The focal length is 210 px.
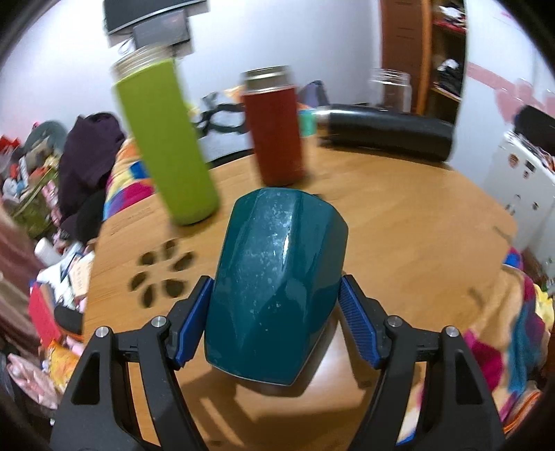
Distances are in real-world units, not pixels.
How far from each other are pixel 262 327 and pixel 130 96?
7.26 inches

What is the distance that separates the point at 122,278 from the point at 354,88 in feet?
8.198

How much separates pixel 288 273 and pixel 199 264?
0.389 ft

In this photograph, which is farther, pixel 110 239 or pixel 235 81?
pixel 235 81

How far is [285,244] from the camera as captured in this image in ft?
0.288

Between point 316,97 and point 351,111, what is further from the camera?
point 316,97

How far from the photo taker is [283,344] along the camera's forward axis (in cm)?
7.7

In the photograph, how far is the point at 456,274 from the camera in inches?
4.93

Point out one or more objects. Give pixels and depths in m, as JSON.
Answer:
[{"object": "teal cup", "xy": [278, 277], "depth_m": 0.082}, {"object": "wooden table", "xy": [398, 224], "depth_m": 0.174}]

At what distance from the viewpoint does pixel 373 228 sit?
176mm

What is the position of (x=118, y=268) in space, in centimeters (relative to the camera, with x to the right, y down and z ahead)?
(-17.5, 4.8, 18.3)

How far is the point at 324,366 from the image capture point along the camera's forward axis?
0.105m

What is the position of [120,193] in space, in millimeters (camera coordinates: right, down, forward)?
(-421, -82, 451)

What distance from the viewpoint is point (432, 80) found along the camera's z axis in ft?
2.931

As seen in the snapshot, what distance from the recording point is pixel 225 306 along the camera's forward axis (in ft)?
0.278

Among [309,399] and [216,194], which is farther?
[216,194]

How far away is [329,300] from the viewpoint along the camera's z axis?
0.315ft

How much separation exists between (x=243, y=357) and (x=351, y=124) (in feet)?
0.938
